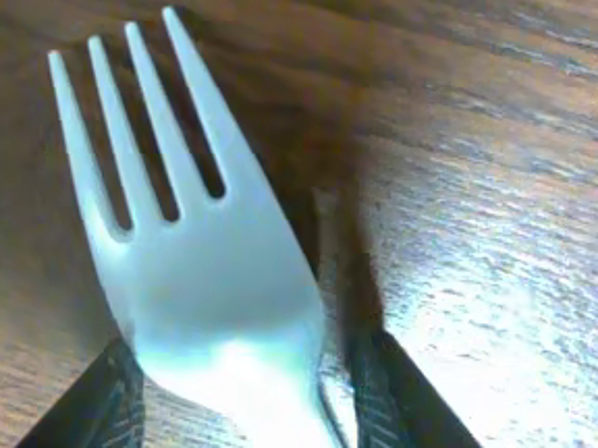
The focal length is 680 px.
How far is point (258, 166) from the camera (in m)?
0.09
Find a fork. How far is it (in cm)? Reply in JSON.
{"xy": [206, 281], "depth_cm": 8.8}
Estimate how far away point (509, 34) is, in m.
0.08
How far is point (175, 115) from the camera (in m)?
0.09
